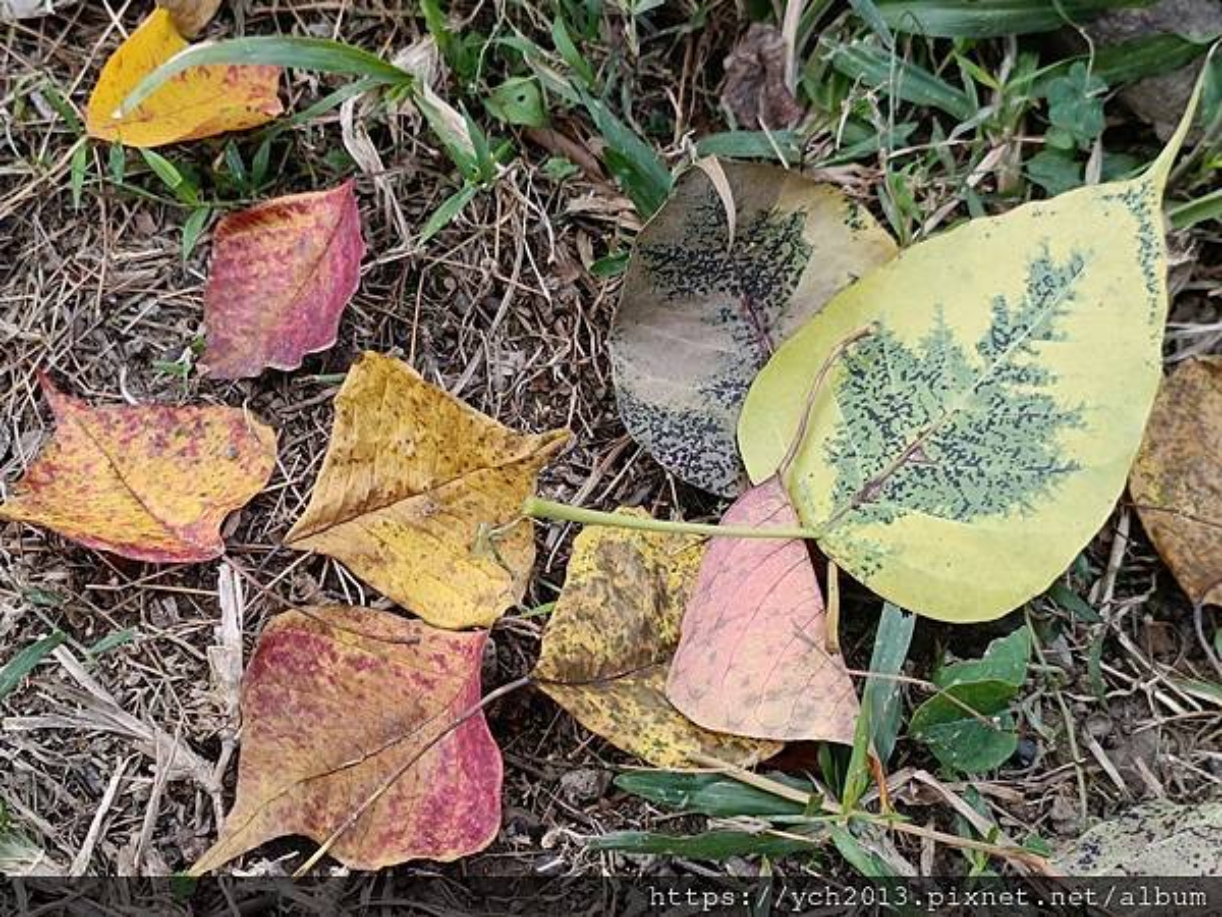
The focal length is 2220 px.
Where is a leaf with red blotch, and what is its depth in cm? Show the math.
Pixel: (363, 740)
Opposite edges: (245, 748), (489, 736)
Size in pixels = √((489 − 245)² + (748 − 736)²) = 244 px
True size ≈ 5.3 cm
Depth = focal length × true size ÷ size in pixels = 2220 × 5.3 ÷ 244 = 48.2 cm
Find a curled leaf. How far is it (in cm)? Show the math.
Pixel: (726, 306)
Opposite edges: (644, 445), (799, 176)
Size in pixels = √((799 − 644)² + (445 − 176)²) = 310 px
True size ≈ 7.2 cm
Depth = focal length × true size ÷ size in pixels = 2220 × 7.2 ÷ 310 = 51.6 cm
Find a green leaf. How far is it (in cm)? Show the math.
Pixel: (976, 398)
Opposite edges: (829, 557), (1196, 92)
Size in pixels = √((1196 − 829)² + (557 − 92)²) = 592 px
True size ≈ 12.9 cm
Depth = focal length × true size ÷ size in pixels = 2220 × 12.9 ÷ 592 = 48.4 cm
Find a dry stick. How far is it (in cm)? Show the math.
Pixel: (874, 818)
Opposite edges: (691, 757), (1053, 871)
Size in pixels = √((1053 − 691)² + (871 − 757)²) = 380 px
True size ≈ 8.3 cm
Depth = focal length × true size ÷ size in pixels = 2220 × 8.3 ÷ 380 = 48.5 cm
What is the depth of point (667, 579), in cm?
50.0
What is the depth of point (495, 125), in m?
0.54
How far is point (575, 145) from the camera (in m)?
0.54
